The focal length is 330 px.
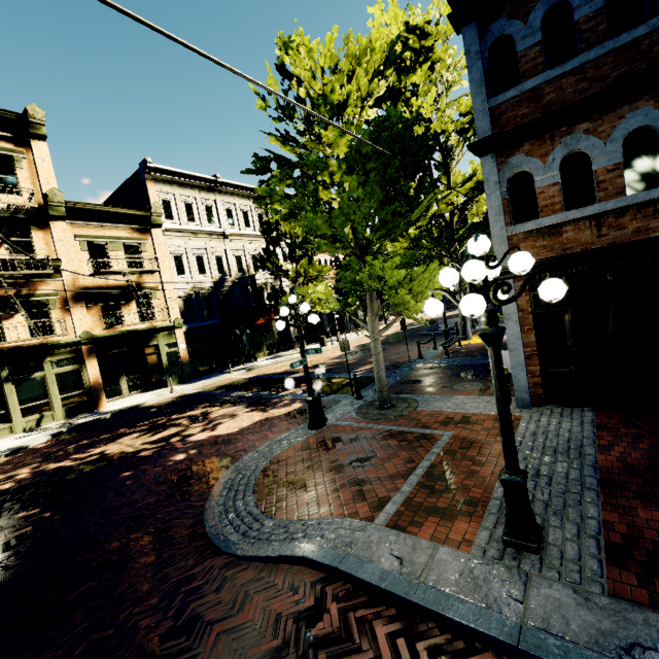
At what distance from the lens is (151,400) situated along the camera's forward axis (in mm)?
17641

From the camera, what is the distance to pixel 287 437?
29.1 feet

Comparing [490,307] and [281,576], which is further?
[281,576]

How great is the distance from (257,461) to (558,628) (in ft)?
20.2

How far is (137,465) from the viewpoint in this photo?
9.12 m

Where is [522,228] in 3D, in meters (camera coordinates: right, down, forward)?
(4.27, -2.24, 7.29)

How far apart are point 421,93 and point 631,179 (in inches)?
483

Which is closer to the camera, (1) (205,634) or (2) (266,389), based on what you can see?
(1) (205,634)

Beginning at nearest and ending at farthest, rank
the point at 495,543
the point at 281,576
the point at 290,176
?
1. the point at 495,543
2. the point at 281,576
3. the point at 290,176

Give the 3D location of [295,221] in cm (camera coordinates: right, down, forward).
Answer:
(-121, -376, 1152)

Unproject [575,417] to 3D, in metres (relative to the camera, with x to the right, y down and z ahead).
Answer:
(5.14, 1.84, 6.90)

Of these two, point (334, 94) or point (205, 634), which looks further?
point (334, 94)

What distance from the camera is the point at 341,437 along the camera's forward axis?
8.16 metres

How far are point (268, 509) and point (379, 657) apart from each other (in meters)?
3.15

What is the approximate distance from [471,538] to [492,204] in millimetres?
6688

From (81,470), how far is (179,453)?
2.96 metres

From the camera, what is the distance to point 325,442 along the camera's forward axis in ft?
26.3

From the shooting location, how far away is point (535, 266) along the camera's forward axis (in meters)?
7.27

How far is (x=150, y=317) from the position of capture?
802 inches

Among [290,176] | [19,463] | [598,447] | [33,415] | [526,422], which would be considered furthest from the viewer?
[33,415]

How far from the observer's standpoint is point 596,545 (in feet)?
12.3

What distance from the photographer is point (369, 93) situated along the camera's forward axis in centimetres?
749

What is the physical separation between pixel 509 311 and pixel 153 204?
818 inches
